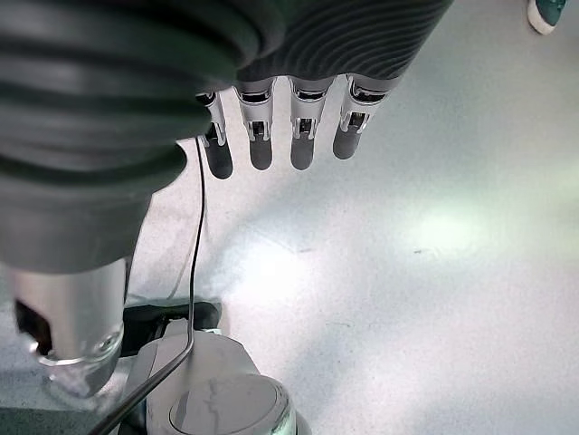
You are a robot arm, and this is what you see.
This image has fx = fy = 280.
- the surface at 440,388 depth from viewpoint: 63.7 cm
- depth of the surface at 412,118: 66.5 cm
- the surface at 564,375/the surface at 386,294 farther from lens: The surface at 564,375
